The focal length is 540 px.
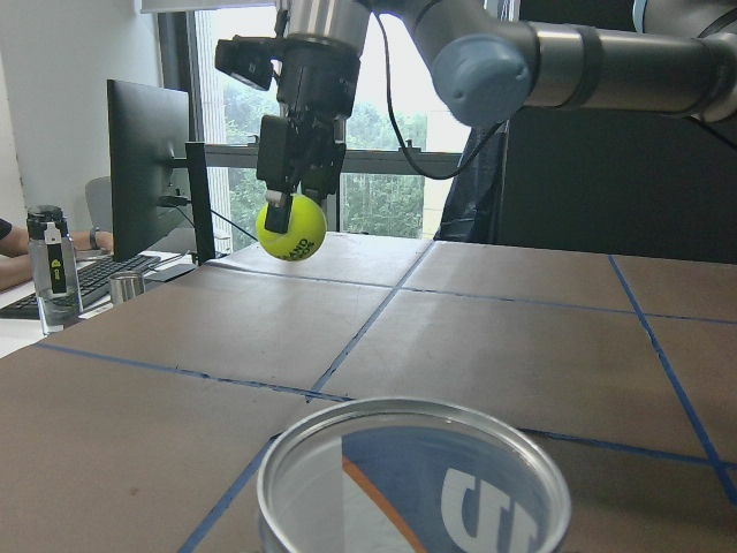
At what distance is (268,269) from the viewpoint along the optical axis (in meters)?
1.08

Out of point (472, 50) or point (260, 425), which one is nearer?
point (472, 50)

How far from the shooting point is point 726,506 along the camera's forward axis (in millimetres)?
432

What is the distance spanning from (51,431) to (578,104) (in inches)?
23.01

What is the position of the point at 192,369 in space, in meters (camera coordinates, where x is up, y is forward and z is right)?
(-0.110, 0.656, -0.216)

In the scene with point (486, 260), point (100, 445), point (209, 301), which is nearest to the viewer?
point (100, 445)

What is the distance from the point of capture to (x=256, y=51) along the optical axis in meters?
0.47

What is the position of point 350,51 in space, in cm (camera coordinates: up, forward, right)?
(19.4, 45.5, -1.6)

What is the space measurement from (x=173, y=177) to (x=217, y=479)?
2.979ft

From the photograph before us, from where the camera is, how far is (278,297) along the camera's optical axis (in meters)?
0.91

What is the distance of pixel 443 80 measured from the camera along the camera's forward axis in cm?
42.8

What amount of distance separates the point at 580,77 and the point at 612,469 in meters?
0.34

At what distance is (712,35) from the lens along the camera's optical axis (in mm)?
503

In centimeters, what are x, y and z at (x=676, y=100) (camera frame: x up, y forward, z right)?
(16.3, 48.7, 28.0)

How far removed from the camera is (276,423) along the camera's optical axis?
54.3 cm

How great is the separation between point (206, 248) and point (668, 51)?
3.300 ft

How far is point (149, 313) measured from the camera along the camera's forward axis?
0.83 m

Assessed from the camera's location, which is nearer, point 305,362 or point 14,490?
point 14,490

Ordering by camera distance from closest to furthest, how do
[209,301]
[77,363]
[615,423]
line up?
1. [615,423]
2. [77,363]
3. [209,301]

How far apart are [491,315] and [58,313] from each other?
0.75 metres

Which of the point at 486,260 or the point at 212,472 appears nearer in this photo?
the point at 212,472

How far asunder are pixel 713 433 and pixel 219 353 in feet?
1.86

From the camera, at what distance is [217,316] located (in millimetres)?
827
